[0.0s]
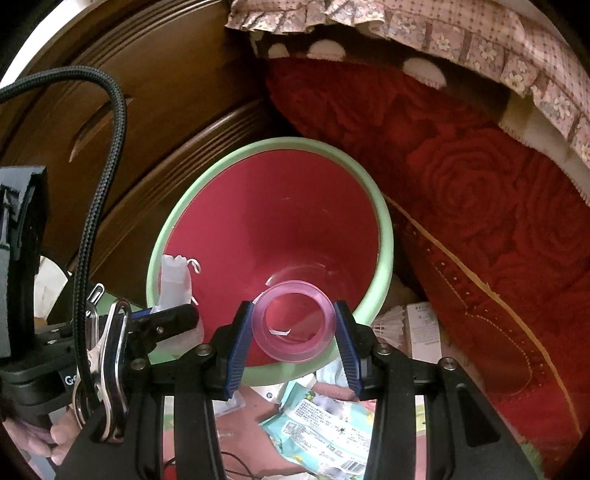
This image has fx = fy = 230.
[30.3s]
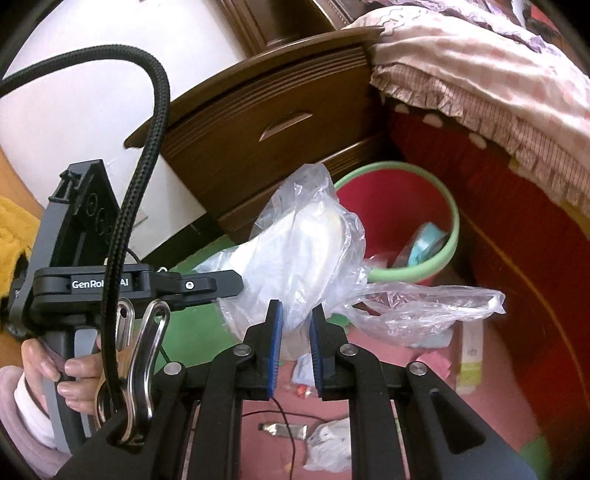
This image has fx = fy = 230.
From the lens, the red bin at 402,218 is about 45 centimeters away.
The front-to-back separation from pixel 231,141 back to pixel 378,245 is 18 centimeters.
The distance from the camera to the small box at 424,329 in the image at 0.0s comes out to 30 centimeters.
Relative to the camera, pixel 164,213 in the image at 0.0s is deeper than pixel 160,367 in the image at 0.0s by 20 centimeters.
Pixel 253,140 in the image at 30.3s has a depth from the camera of 35 centimeters.
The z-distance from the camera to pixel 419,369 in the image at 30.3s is 6 centimeters.
